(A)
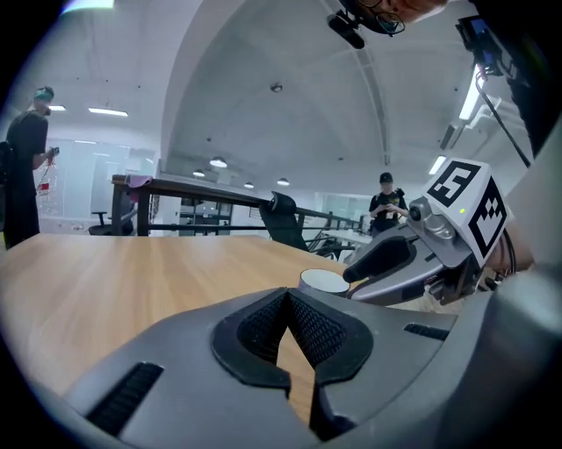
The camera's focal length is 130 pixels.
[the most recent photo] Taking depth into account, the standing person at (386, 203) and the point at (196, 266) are 218.3 centimetres apart.
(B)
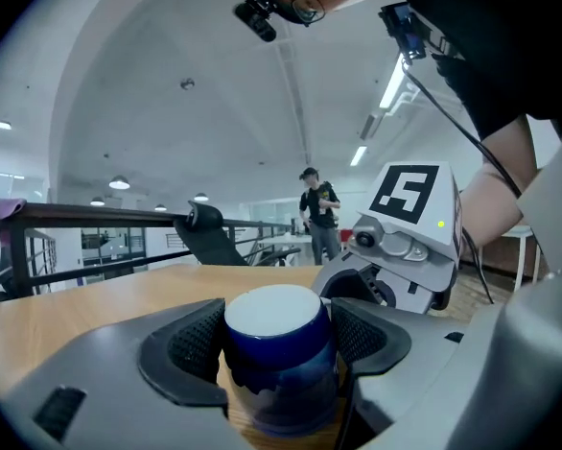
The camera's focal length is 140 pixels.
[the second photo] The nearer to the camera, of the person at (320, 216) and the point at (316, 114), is the person at (320, 216).
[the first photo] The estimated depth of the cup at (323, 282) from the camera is 18.9 centimetres.
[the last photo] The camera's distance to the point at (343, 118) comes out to 284.9 centimetres.
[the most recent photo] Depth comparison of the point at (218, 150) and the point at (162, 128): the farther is the point at (218, 150).
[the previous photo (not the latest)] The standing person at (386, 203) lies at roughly 161.4 centimetres from the camera.
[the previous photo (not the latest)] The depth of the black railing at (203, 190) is 67.3 centimetres.
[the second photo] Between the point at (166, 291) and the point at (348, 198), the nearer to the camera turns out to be the point at (166, 291).
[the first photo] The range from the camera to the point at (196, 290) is 22.7 centimetres.
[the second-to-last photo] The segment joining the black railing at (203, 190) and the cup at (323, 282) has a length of 76.1 centimetres.
